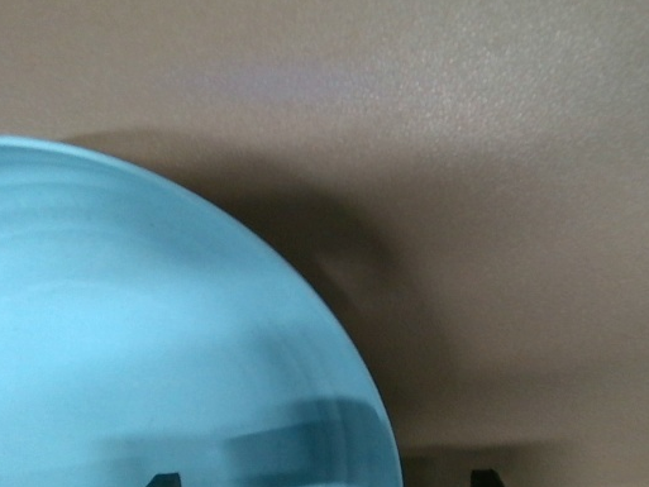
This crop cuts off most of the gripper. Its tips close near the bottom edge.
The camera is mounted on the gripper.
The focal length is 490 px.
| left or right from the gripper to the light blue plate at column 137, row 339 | Left |
